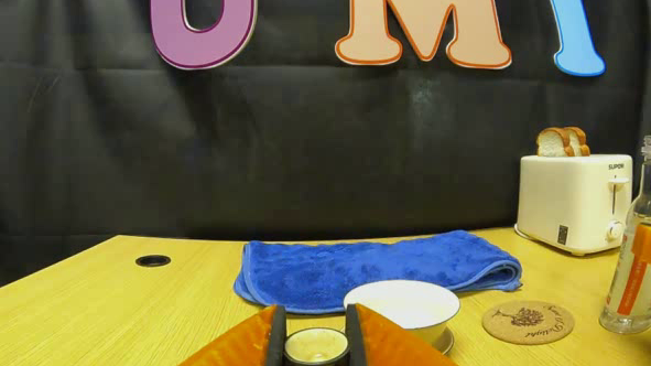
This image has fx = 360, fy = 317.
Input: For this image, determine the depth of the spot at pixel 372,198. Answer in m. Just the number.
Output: 0.614
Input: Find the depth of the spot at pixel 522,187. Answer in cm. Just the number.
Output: 56.6
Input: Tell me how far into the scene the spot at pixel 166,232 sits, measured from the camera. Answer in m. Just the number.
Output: 0.614
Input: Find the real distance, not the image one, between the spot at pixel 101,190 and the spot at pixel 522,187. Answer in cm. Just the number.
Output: 78.0
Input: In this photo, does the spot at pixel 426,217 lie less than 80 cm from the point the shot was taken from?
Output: yep
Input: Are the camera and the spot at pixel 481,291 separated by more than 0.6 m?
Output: nope
